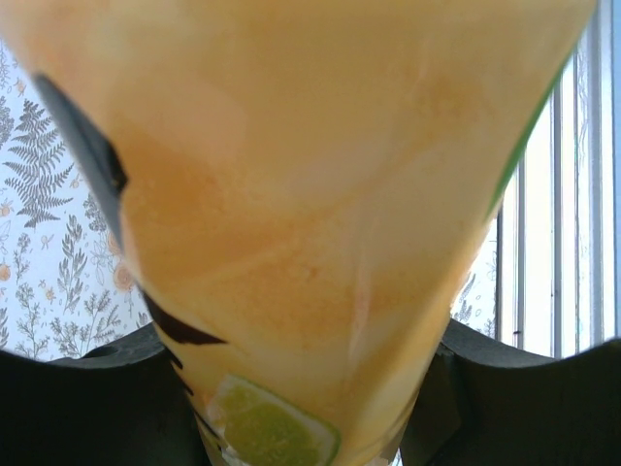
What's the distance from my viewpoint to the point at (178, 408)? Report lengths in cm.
About 8 centimeters
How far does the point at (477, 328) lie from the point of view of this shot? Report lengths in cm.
About 34 centimeters
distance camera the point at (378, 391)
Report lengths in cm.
About 7 centimeters
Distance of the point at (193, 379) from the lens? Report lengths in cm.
About 7 centimeters
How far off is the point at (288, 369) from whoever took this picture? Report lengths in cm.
About 6 centimeters
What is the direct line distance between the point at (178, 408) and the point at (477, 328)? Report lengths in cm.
About 32 centimeters
